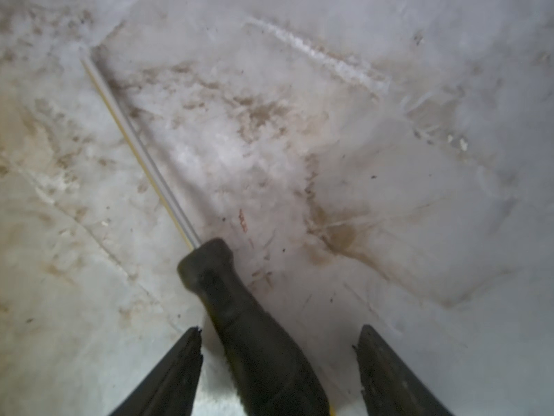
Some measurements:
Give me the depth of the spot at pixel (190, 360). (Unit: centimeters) 8.3 centimeters.
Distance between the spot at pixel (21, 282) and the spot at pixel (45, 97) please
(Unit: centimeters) 7.9 centimeters.
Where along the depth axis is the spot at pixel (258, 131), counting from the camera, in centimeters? 10.2 centimeters.
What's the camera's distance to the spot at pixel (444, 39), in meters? 0.098 meters.
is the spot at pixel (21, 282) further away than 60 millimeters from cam Yes.
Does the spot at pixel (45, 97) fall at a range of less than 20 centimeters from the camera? Yes.
